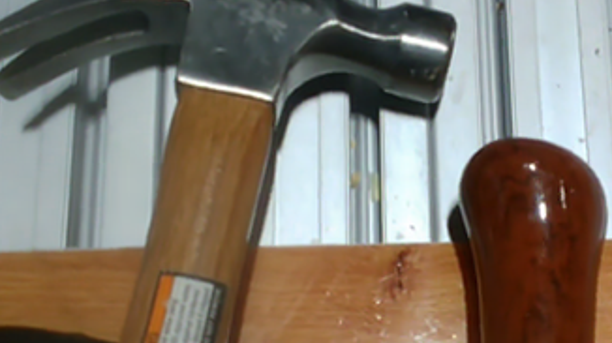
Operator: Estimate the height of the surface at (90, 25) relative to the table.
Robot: 30 millimetres
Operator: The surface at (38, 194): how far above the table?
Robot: 0 millimetres
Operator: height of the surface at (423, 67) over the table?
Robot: 24 millimetres
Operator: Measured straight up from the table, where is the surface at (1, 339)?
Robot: 15 millimetres
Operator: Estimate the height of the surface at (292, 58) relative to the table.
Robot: 33 millimetres
